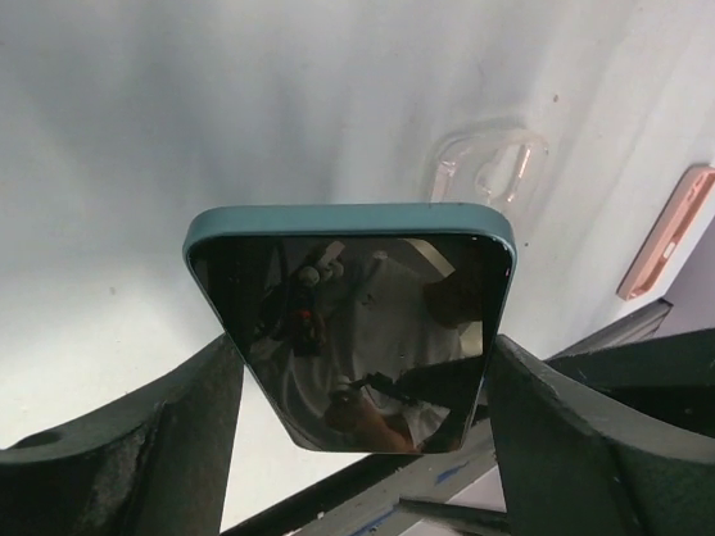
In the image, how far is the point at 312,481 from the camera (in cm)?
30.9

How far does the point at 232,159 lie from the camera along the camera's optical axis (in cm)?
16.0

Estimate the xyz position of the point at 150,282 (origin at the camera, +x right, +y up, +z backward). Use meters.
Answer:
(-0.067, -0.005, -0.163)

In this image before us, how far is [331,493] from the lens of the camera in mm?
342

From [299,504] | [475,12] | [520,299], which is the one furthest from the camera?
[520,299]

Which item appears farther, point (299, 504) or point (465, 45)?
point (299, 504)

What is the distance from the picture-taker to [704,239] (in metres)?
0.718

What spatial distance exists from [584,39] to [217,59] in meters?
0.194

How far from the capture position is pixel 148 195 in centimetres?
14.8

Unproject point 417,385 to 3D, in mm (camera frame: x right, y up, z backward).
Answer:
(19, -37, -154)

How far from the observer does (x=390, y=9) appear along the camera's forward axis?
0.168m

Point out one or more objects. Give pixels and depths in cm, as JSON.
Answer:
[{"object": "phone", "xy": [347, 294], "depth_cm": 12.0}]

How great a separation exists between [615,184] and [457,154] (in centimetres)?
20.6

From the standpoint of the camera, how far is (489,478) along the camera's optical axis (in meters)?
0.595

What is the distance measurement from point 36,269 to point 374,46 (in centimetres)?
12.4

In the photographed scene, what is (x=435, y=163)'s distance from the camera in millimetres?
224

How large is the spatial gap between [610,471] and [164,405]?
0.074 m
